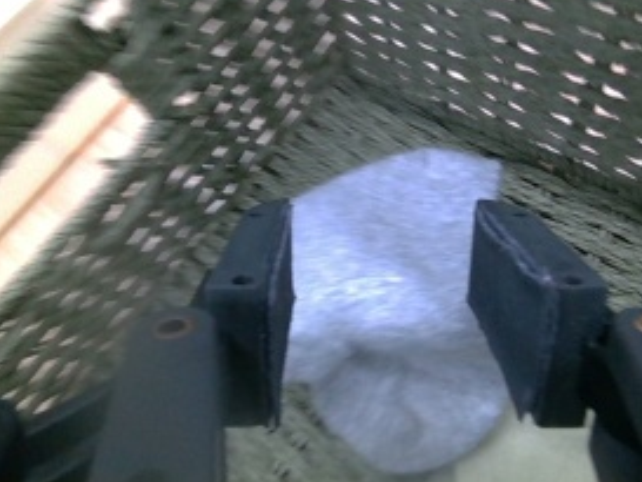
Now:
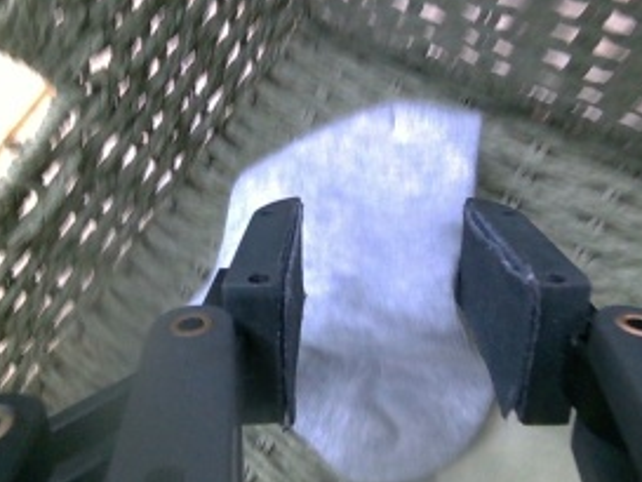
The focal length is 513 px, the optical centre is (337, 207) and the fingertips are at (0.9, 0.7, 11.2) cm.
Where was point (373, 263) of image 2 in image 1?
[415, 274]
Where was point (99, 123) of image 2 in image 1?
[175, 150]
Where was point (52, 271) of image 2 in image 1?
[118, 277]
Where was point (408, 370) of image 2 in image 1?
[433, 372]
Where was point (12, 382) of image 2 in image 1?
[69, 377]
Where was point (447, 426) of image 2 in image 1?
[469, 421]
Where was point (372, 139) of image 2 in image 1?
[408, 175]
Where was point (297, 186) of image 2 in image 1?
[344, 211]
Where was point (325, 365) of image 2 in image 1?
[359, 367]
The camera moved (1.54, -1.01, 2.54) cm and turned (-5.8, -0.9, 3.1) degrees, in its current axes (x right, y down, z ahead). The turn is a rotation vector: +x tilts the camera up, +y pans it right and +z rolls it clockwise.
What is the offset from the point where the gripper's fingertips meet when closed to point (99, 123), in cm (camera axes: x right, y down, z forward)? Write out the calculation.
Same point in image 1: (175, 150)
Lens distortion: small
Corrected for the turn = (175, 150) rotated by (5.8, 0.9, -3.1) degrees = (177, 106)
Shift in x = 177 − 99 = 78 px
Pixels from centre = 177 − 337 = -160 px
Depth = (focal length × move right − pixels from centre × move ahead) / shift = (513 × 1.54 − (-160) × 2.54) / 78 = (790.02 − (-406.4)) / 78 = 1196.42 / 78 = 15.3 cm
Right of the camera = (x − centre x) × depth / focal length = (99 − 337) × 15.3 / 513 = -7.1 cm
Down from the camera = (y − centre y) × depth / focal length = (123 − 207) × 15.3 / 513 = -2.5 cm
From the fingertips = (right, down, depth) − fingertips = (-7.1, -2.5, 15.3) − (0.9, 0.7, 11.2) = (-8.0, -3.2, 4.1) cm
Between the fingers? no
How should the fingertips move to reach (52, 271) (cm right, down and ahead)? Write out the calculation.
Same point in image 1: (118, 277)
Lens distortion: small
Corrected for the turn = (118, 277) rotated by (5.8, 0.9, -3.1) degrees = (132, 236)
Shift in x = 132 − 52 = 80 px
Pixels from centre = 132 − 337 = -205 px
Depth = (focal length × move right − pixels from centre × move ahead) / shift = (513 × 1.54 − (-205) × 2.54) / 80 = (790.02 − (-520.7)) / 80 = 1310.72 / 80 = 16.4 cm
Right of the camera = (x − centre x) × depth / focal length = (52 − 337) × 16.4 / 513 = -9.1 cm
Down from the camera = (y − centre y) × depth / focal length = (271 − 207) × 16.4 / 513 = 2.0 cm
From the fingertips = (right, down, depth) − fingertips = (-9.1, 2.0, 16.4) − (0.9, 0.7, 11.2) = (-10.0, 1.3, 5.2) cm
Between the fingers? no
